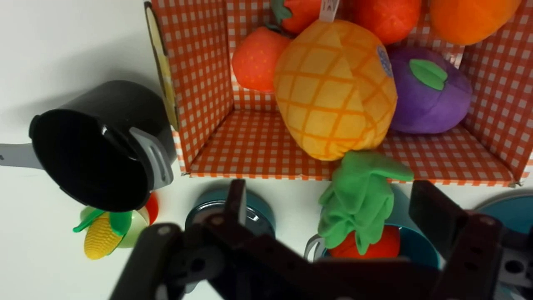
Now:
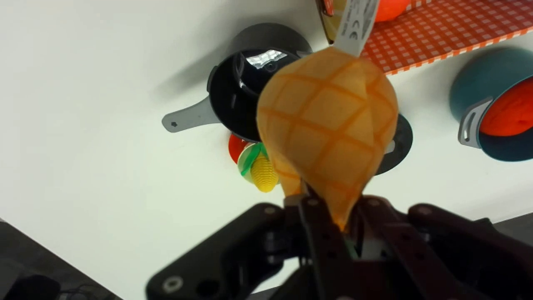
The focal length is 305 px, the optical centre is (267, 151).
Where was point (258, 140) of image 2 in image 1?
[87, 204]
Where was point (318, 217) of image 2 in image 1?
on the gripper
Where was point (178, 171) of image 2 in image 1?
[28, 200]
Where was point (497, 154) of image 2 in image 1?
hidden
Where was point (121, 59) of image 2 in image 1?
out of view
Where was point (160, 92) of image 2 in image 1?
[16, 114]
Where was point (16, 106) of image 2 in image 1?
out of view
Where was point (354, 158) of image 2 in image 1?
moved
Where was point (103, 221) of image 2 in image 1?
out of view
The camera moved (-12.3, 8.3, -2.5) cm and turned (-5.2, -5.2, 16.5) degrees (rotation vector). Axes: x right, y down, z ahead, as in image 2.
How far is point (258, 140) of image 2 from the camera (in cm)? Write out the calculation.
Same point in image 1: (87, 204)
Lens distortion: small
Corrected for the turn = (87, 204) rotated by (5.2, 5.2, -16.5) degrees = (142, 216)
Shift in x = 142 - 258 = -116 px
Pixels from centre = 142 - 267 = -125 px
Depth = (focal length * move right - pixels from centre * move ahead) / shift = (305 * (-12.3) - (-125) * (-2.5)) / (-116) = (-3751.5 - 312.5) / (-116) = -4064 / (-116) = 35.0 cm
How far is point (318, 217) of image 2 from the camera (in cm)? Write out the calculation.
Same point in image 1: it moves with the camera, so can't triangulate
Estimated depth ≈ 11.5 cm
